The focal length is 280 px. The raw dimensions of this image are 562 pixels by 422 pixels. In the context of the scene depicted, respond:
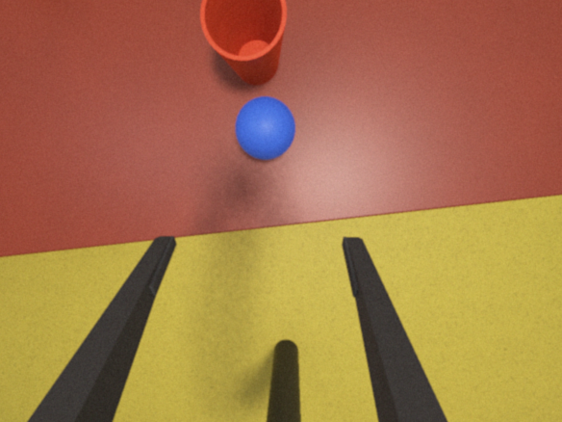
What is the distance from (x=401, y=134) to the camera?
0.977 feet

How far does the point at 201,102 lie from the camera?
0.303m

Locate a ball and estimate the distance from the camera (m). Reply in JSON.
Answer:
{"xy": [265, 127], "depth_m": 0.245}

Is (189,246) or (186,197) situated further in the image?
(189,246)

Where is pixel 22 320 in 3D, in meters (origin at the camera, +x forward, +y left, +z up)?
(1.035, 0.988, -0.420)

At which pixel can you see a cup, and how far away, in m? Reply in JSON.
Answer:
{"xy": [245, 28], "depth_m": 0.271}

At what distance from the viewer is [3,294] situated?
40.50 inches

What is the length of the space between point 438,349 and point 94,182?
1143 millimetres

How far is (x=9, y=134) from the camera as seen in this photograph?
0.315 m

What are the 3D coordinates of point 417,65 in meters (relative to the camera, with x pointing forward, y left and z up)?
(0.291, -0.139, 0.149)

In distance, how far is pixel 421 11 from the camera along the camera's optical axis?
28.6 cm

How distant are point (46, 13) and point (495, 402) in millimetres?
1522

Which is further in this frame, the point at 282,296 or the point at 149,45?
the point at 282,296

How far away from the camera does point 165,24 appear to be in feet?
0.974

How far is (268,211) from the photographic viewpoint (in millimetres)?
311

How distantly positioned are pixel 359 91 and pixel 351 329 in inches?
35.44

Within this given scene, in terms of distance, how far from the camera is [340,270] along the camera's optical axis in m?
0.968

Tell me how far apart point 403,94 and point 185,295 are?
95.3cm
